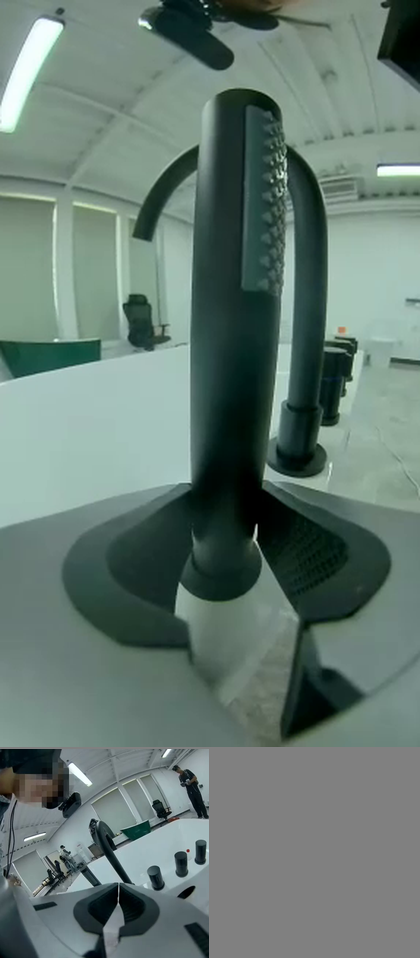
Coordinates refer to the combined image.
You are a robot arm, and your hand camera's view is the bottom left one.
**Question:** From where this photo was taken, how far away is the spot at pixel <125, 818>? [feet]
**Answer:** ~9.4 ft.

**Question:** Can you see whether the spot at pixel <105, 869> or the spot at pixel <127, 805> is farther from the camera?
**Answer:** The spot at pixel <127, 805>.

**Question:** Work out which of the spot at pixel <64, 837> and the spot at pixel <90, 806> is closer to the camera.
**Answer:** The spot at pixel <90, 806>.

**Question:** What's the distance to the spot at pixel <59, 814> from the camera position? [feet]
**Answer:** ~9.2 ft.

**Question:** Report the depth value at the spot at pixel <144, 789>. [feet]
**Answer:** ~6.5 ft.

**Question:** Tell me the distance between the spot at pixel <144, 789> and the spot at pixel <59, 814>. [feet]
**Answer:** ~13.2 ft.

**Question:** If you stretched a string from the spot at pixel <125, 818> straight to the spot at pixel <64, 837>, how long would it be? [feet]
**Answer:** ~11.8 ft.

